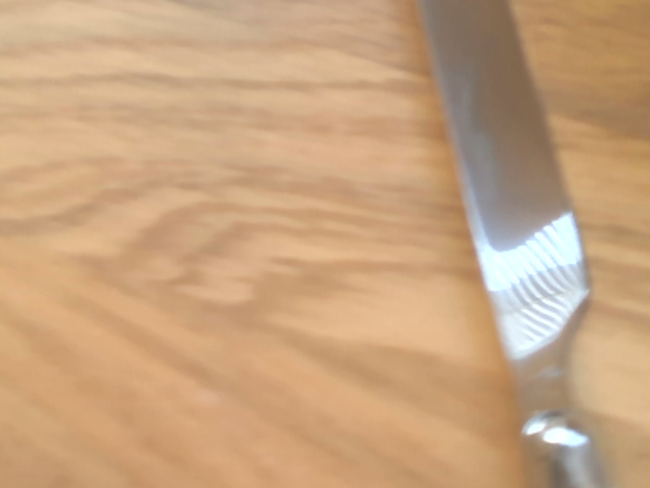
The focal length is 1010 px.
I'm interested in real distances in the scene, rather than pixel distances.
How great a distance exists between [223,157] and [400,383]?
5.0 cm

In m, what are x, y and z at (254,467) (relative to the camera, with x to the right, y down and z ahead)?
(-0.012, 0.039, 0.177)

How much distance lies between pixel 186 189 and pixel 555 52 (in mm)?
69

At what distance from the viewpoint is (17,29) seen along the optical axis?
0.579 ft

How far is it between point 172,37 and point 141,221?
0.033 m

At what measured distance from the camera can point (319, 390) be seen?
0.178m

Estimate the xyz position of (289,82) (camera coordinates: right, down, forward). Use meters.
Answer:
(-0.006, -0.029, 0.179)

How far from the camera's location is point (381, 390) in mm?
179

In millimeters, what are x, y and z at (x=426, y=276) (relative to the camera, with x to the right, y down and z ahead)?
(18, 6, 180)

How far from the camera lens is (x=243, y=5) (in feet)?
0.588

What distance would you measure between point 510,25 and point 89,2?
2.93 inches

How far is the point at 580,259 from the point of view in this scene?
181mm

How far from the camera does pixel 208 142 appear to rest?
0.178 metres

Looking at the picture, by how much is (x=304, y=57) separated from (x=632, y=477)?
93mm

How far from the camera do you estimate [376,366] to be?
17.9 centimetres

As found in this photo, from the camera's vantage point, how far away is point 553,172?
0.181m

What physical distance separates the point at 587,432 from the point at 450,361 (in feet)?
0.083

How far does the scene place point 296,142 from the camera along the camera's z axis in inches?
7.05
